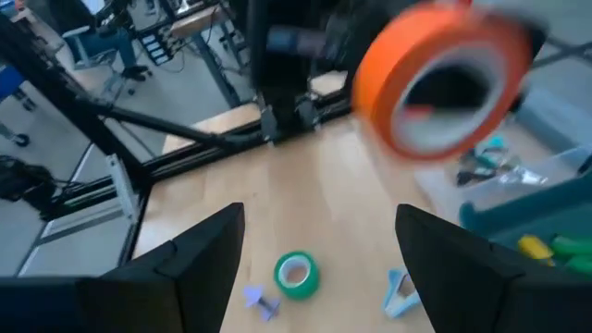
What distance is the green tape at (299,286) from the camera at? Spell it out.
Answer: fifteen inches
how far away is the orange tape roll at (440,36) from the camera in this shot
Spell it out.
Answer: four inches
